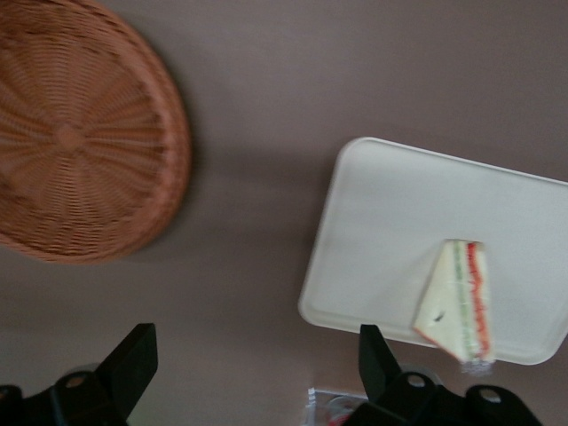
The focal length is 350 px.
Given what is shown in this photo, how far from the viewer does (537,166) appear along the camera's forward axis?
1.337ft

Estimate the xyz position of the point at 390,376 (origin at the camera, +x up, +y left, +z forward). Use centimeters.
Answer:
(-5.2, -3.4, 11.1)

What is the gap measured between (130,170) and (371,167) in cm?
28.9

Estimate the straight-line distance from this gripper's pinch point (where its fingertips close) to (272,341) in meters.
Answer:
0.366

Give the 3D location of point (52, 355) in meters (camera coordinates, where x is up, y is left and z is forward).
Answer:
(-0.212, 0.360, 0.527)

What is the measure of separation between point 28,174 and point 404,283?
497 millimetres

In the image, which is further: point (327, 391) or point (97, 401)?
point (327, 391)

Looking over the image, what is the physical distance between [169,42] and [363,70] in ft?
0.704

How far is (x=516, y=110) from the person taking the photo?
15.23 inches

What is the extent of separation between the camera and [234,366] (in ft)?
1.719

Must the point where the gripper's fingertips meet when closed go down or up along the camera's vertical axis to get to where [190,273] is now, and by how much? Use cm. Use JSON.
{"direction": "down", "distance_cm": 2.4}

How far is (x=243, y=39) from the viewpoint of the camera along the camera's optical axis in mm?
370

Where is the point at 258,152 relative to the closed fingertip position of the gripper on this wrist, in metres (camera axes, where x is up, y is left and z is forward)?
(0.130, 0.021, 0.248)

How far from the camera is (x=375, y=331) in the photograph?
13.5cm

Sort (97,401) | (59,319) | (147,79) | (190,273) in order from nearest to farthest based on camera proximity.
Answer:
(97,401)
(147,79)
(190,273)
(59,319)

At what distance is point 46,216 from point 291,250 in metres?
0.315

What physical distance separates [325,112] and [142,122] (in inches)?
8.29

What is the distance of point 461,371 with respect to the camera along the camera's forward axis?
515mm

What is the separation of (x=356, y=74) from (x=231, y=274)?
0.295m

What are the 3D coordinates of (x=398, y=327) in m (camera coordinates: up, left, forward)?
(-0.155, -0.160, 0.487)

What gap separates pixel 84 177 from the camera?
16.50 inches

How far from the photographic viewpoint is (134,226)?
1.354 feet

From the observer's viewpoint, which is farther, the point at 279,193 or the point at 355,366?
the point at 355,366

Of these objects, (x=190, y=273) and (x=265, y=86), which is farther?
(x=190, y=273)

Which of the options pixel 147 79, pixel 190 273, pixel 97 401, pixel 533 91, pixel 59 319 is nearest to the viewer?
pixel 97 401

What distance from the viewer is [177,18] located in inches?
14.36

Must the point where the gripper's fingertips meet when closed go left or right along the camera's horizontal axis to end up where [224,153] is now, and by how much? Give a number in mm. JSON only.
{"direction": "left", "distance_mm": 63}
